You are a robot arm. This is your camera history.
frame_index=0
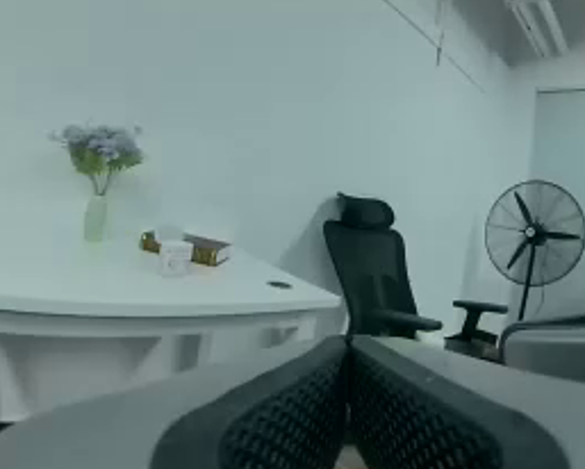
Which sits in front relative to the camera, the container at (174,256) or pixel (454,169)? container at (174,256)
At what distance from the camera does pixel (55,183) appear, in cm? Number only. 98.7
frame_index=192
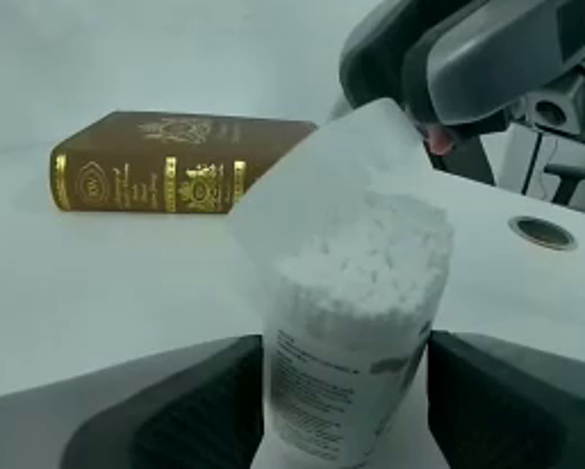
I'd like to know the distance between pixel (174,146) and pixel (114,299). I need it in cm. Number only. 12.5
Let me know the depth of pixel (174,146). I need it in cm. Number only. 25.3
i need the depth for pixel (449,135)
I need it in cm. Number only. 14.9
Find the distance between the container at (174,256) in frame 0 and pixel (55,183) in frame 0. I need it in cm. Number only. 54.1
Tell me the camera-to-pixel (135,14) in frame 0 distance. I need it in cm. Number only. 98.8
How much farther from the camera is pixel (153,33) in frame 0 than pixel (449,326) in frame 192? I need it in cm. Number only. 86.6
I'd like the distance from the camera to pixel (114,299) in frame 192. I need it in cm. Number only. 17.9
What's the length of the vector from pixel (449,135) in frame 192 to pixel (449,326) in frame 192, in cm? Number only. 10.3
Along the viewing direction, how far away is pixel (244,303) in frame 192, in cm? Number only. 18.7
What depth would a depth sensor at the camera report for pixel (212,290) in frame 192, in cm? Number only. 19.5
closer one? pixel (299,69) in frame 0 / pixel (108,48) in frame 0 pixel (108,48) in frame 0
